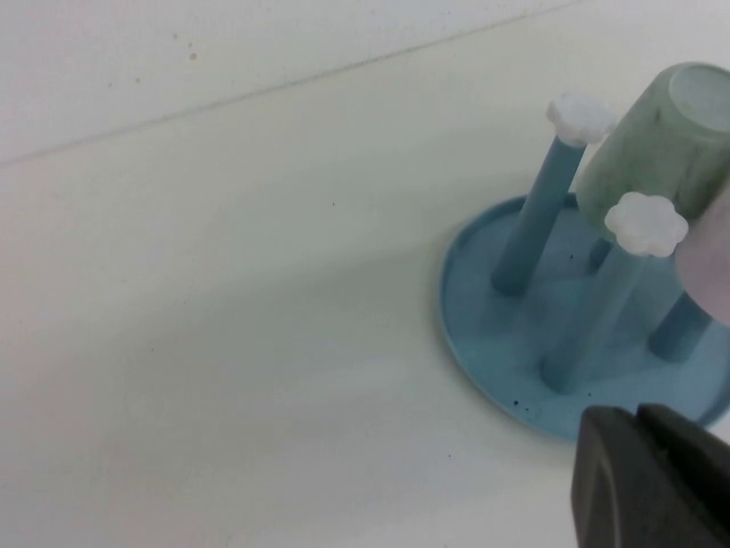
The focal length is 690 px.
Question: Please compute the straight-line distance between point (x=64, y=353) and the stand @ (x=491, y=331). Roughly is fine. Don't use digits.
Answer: twenty-seven centimetres

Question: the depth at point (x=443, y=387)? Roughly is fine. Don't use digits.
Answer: forty-two centimetres

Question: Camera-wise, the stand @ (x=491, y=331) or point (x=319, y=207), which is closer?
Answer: the stand @ (x=491, y=331)

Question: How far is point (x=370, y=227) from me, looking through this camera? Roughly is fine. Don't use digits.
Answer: fifty centimetres

